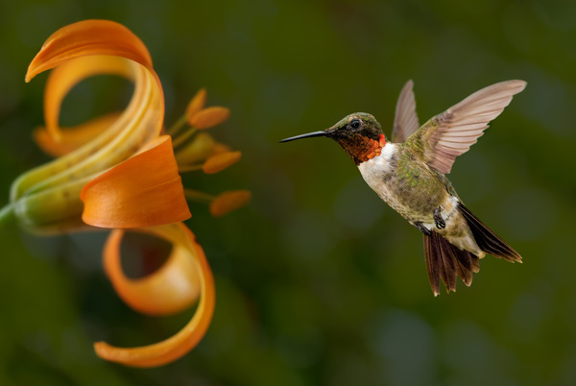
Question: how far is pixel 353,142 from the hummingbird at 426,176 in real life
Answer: 1.3 inches.

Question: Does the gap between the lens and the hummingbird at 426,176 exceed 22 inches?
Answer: No.

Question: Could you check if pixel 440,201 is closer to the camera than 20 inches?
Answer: Yes.

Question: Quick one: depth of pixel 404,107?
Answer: 15.2 inches.

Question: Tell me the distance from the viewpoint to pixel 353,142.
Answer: 12.8 inches.

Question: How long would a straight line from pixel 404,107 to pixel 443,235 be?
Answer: 2.7 inches.

